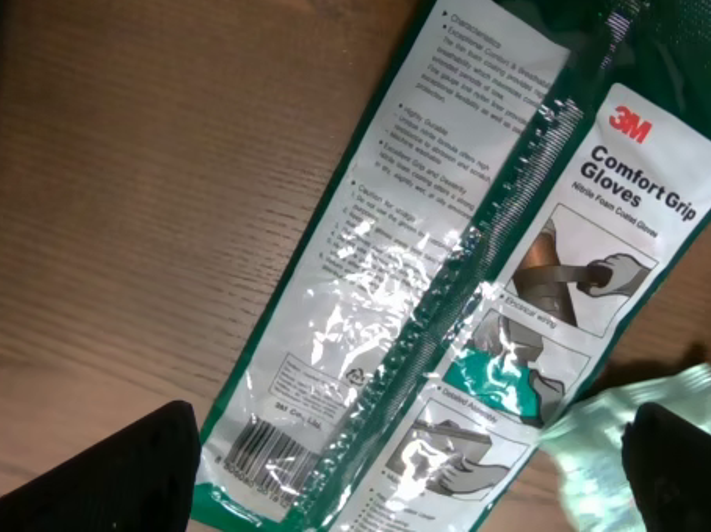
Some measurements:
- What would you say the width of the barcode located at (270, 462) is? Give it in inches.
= 1.5
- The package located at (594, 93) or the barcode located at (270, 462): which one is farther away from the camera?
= barcode
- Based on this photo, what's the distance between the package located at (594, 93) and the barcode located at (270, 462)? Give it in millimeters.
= 213
